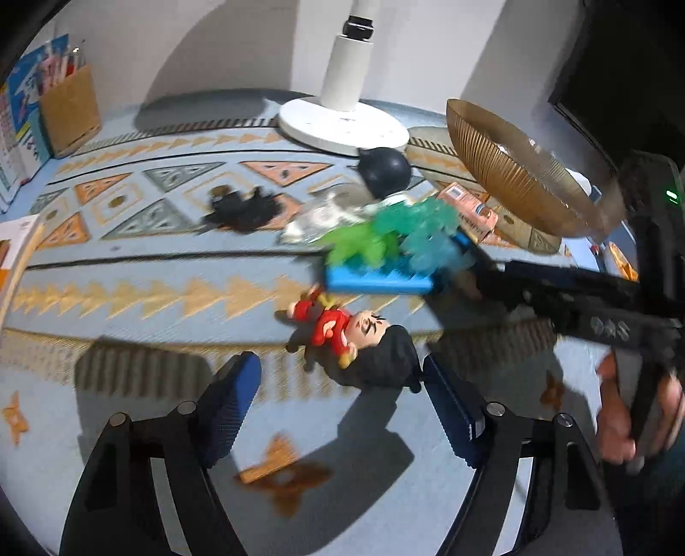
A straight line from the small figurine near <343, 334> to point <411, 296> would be 3 inches long.
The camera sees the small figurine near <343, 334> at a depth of 4 inches.
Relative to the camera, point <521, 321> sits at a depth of 7 inches.
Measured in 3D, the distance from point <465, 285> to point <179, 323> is 7 inches.
